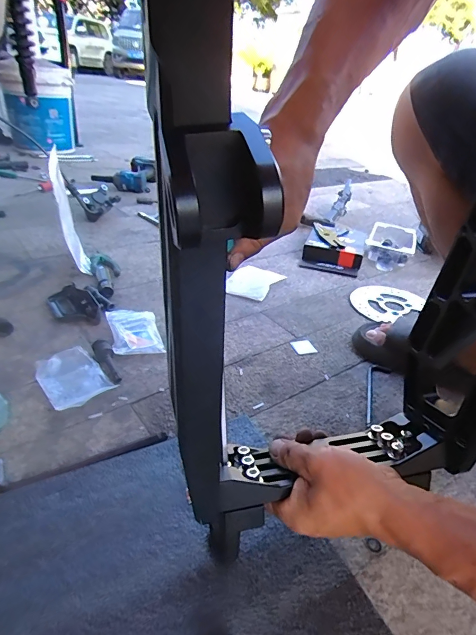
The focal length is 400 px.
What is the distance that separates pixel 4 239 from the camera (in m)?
0.901

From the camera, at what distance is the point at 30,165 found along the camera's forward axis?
1.373 meters

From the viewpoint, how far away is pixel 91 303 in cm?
65.4

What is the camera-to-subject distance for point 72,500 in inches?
15.06

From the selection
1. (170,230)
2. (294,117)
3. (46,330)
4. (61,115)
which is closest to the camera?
(170,230)

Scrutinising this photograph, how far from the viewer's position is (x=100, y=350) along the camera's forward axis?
0.567 metres

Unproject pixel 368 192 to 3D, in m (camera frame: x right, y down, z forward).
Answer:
(0.505, -0.482, 1.544)

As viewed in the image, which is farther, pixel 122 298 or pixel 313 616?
pixel 122 298

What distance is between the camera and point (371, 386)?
0.577m

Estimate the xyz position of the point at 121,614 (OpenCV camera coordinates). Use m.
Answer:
(-0.090, 0.231, 0.311)

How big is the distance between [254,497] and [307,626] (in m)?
0.107

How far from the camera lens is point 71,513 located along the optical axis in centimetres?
37.4

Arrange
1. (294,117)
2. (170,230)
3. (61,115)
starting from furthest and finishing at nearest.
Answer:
(61,115) > (294,117) > (170,230)

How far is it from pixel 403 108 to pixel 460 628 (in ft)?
1.540

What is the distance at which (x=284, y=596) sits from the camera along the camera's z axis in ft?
1.079

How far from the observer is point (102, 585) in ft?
1.076

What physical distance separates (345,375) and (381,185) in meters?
1.374

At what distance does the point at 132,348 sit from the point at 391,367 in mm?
393

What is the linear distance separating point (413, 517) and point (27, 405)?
441mm

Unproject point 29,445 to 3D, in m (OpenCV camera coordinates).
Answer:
(-0.232, 0.143, 0.445)

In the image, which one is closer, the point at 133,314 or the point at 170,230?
the point at 170,230

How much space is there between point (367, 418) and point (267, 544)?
230 mm

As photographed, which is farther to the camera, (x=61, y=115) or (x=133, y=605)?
(x=61, y=115)
